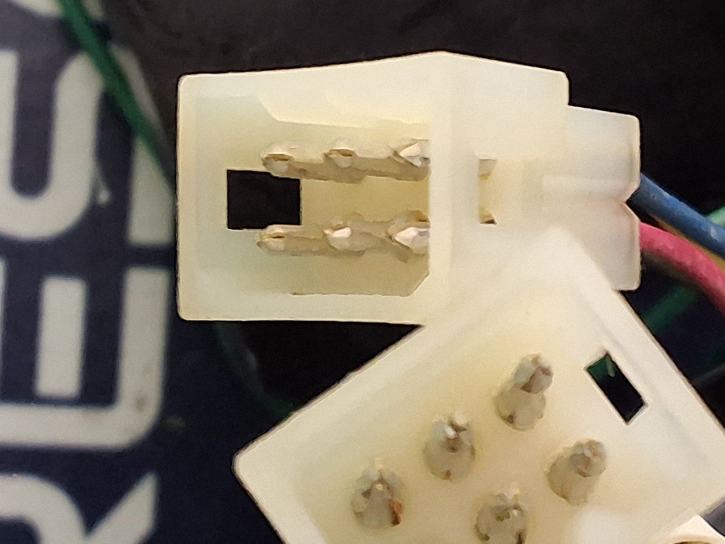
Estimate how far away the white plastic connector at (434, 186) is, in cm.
10.7
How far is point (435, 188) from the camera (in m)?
0.100
